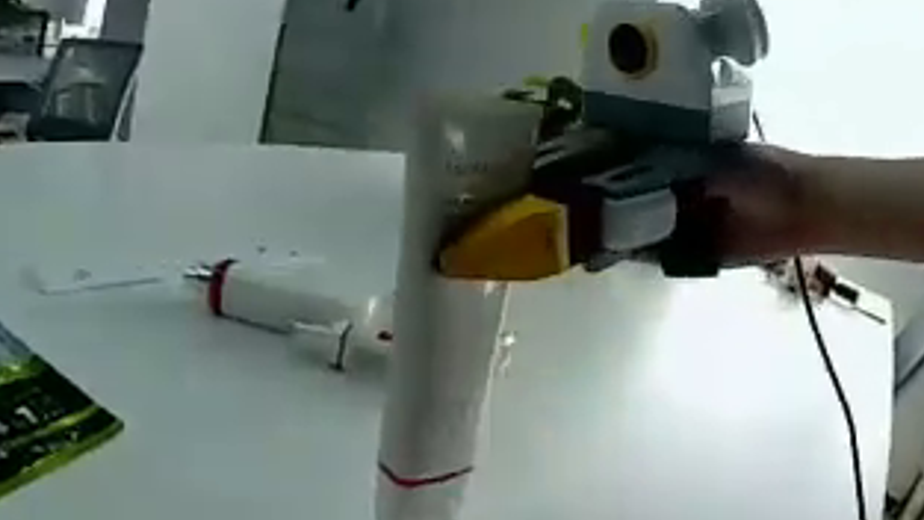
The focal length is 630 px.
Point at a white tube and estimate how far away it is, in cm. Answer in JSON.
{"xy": [473, 143], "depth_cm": 21.2}
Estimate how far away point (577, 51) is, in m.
2.54
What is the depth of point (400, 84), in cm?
324.1
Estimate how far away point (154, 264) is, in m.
0.53
